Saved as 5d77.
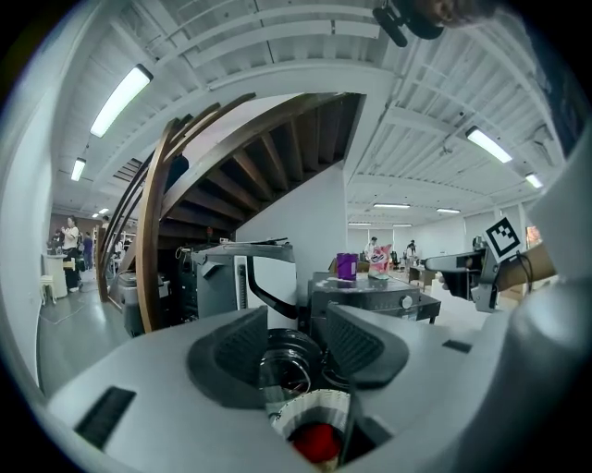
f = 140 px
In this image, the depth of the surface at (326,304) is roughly 0.63 m.
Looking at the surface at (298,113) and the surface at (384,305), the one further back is the surface at (298,113).
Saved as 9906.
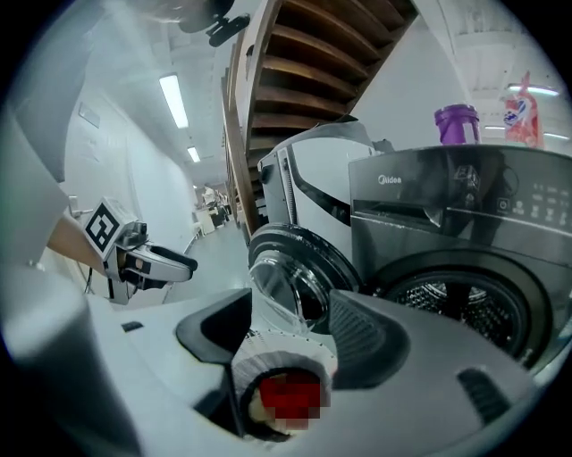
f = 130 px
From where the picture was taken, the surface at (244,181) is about 1.41 m away.
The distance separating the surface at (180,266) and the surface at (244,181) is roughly 1.40 m.
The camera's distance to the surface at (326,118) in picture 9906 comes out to 1.42 m.
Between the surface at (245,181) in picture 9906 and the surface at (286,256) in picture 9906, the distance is 1.28 m.
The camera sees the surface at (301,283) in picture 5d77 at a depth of 2.02 m.
